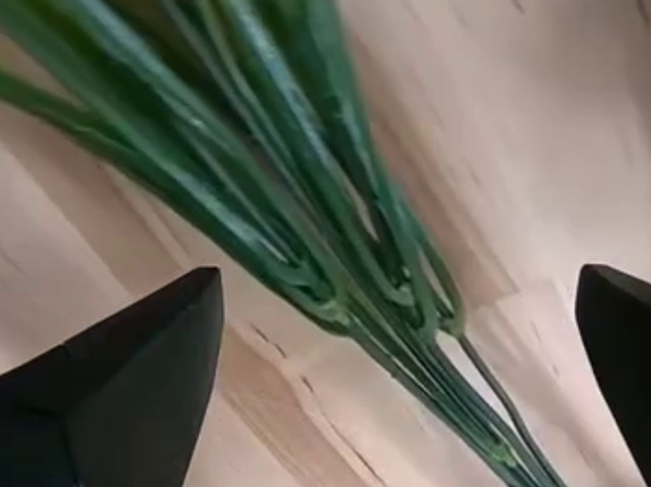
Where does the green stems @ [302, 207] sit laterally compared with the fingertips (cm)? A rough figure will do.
2cm left
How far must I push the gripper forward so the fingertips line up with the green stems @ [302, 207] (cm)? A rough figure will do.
About 2cm
